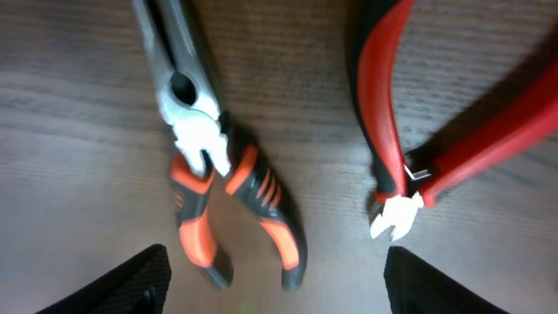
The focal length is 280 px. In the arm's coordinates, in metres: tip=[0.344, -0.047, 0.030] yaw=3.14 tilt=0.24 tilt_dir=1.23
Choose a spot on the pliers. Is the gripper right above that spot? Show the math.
Pliers: at (526, 122)
Where the gripper would land: (282, 198)
Error right in the image ≈ 0.075 m
Error up in the image ≈ 0.041 m
Image right, in the arm's axes = (cos(yaw), sin(yaw)) = (cos(3.14), sin(3.14)) = (-1.000, 0.002)
Image up, in the arm's axes = (-sin(yaw), cos(yaw)) = (-0.002, -1.000)
Move = error right × image right + error up × image up = 0.075 × (-1.000, 0.002) + 0.041 × (-0.002, -1.000) = (-0.075, -0.041) m
Goal = tip + move = (0.344, -0.047) + (-0.075, -0.041) = (0.269, -0.088) m
Length of the move = √((-0.075)² + (-0.041)²) = 0.085 m
Lined up (within 0.02 m)? 0.085 ≥ 0.02, so no
